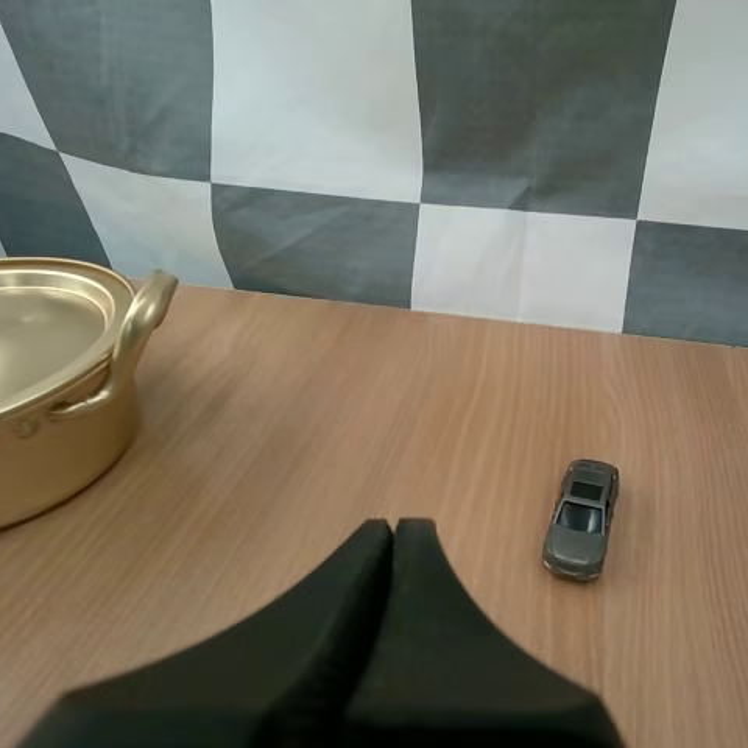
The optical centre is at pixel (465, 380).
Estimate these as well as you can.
Where is the small grey toy car located with respect to the camera? Answer as x, y, z in m, with axes x right, y down, z forward.

(0.053, 0.056, 0.268)

